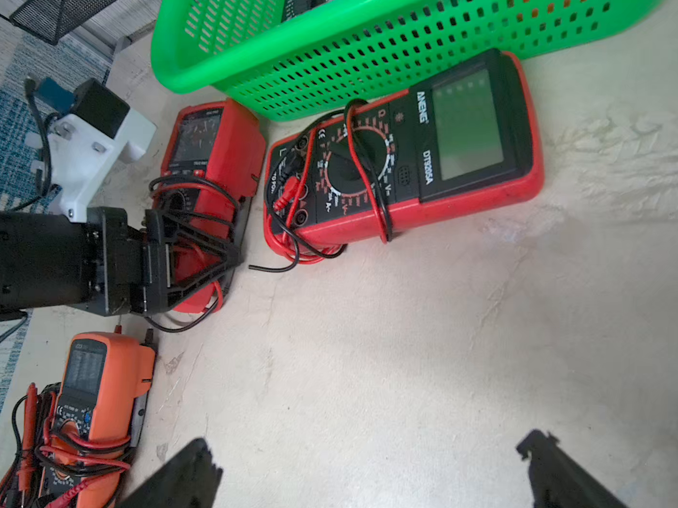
(1) Please identify whether the orange multimeter at pixel (92, 424) or the basket at pixel (366, 44) is closer to the gripper's fingertips.
Solution: basket
(2) To place the orange multimeter at pixel (92, 424) at the red-and-black multimeter at pixel (449, 141), which direction across the image would it travel, left or right?
Solution: right
(3) Is the red-and-black multimeter at pixel (449, 141) a place that the orange multimeter at pixel (92, 424) reaches by moving closer to the camera or farther from the camera?
Solution: closer
(4) In this photo, would you say the basket at pixel (366, 44) is down or up from the red-and-black multimeter at pixel (449, 141)?
Solution: up
